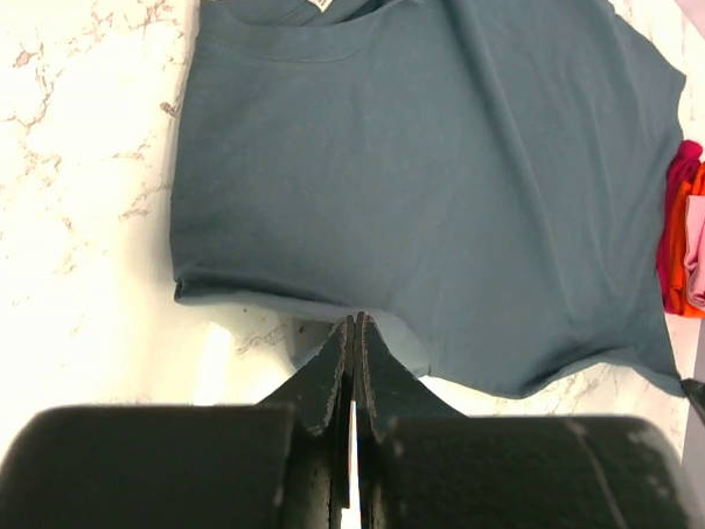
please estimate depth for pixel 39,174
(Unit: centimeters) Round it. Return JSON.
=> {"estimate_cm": 24}
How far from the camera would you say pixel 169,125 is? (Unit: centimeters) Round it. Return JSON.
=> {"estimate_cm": 28}
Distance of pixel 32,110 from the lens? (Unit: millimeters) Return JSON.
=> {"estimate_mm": 242}
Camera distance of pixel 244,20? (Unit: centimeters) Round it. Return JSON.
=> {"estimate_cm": 30}
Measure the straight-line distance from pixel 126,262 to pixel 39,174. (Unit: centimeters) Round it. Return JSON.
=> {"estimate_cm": 6}
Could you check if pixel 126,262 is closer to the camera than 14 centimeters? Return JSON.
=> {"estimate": false}
